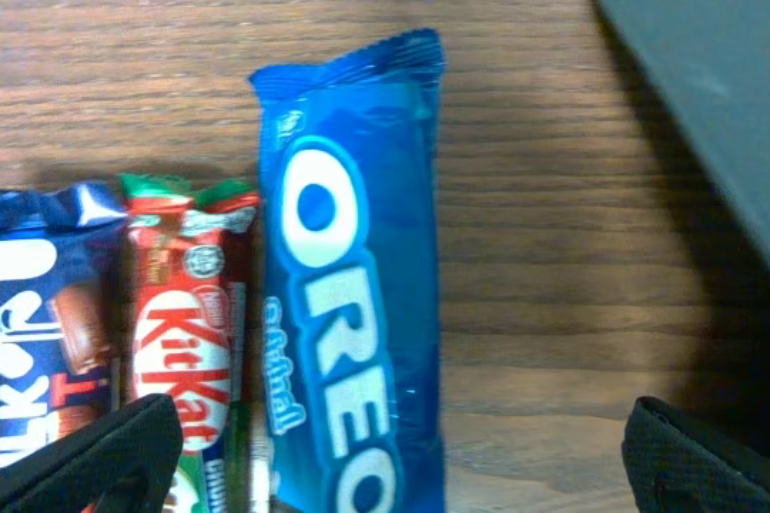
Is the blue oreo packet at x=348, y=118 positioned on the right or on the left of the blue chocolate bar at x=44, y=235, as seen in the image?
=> Right
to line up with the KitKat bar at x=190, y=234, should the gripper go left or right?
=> Left
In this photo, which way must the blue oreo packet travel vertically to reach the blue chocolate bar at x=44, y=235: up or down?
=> Down
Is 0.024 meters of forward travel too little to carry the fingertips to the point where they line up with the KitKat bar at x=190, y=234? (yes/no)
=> Yes
